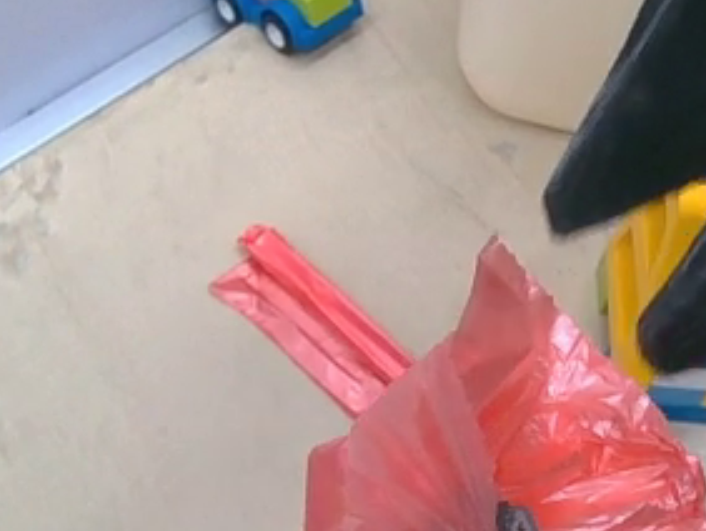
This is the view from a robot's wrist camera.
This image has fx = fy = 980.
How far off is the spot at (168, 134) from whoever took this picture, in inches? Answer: 23.9 in
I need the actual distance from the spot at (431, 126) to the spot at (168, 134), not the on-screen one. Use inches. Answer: 6.1 in
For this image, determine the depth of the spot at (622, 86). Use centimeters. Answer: 21.0 cm
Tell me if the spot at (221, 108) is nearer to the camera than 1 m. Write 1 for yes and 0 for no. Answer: 1
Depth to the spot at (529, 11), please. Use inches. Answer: 21.3 in
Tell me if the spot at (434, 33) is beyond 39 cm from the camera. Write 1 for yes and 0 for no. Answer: 1
